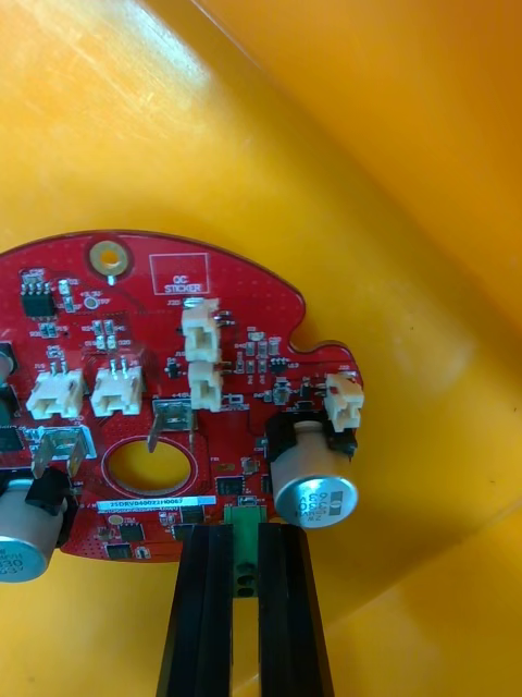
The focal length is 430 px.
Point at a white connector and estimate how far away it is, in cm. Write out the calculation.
Pixel: (343, 403)
Opposite edges: (344, 376), (344, 429)
Apparent span = 429 − 376 = 53 px
True span ≈ 1.0 cm
Distance from the camera = focal length × true span ÷ apparent span = 430 × 1.0 ÷ 53 = 8.1 cm
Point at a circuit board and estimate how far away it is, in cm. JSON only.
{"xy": [87, 346], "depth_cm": 8.1}
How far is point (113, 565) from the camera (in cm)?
12.1
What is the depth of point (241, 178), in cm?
7.9
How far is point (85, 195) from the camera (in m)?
0.081
